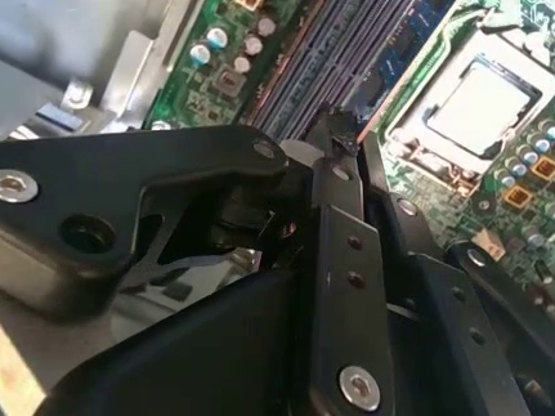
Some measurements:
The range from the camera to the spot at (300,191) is 4.5 in.
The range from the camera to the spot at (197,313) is 2.9 in.
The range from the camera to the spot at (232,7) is 7.6 in.
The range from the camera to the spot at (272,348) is 2.9 in.
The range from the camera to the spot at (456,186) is 9.0 in.
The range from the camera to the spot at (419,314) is 3.5 in.
